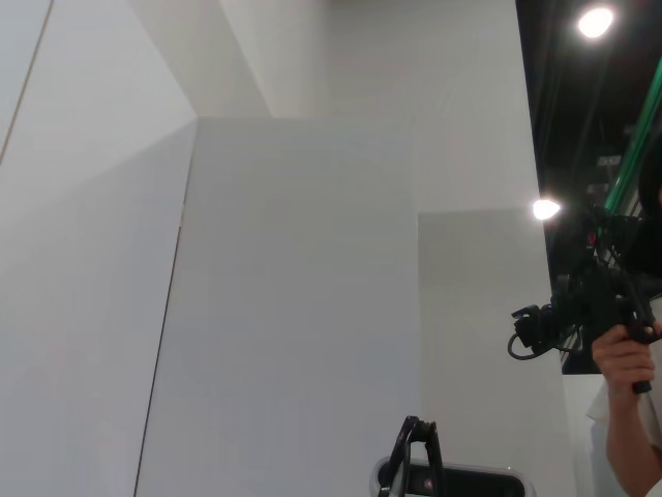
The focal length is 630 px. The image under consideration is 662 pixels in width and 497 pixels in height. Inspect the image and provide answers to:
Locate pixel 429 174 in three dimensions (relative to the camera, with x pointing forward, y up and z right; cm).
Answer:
(208.2, 25.6, 34.9)

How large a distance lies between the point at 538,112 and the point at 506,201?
1958 mm

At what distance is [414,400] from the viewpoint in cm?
85.3

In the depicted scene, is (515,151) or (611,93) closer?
(515,151)

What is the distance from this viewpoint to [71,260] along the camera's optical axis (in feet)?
2.421

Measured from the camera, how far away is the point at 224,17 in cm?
134.2

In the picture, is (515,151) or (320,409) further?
(515,151)

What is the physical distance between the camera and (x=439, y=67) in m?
2.289

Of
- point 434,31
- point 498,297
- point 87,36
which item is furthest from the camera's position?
point 434,31

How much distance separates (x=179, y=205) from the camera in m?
1.026

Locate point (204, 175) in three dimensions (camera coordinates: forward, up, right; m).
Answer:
(1.065, 0.129, -0.202)

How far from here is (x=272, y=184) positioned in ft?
3.419

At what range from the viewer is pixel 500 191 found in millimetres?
1967

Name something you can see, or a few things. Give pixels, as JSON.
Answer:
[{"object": "person", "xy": [626, 415]}]

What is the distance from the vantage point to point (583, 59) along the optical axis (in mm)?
3305

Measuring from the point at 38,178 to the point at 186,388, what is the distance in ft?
1.236

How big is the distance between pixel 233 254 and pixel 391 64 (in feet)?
5.130

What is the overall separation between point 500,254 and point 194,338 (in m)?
1.157
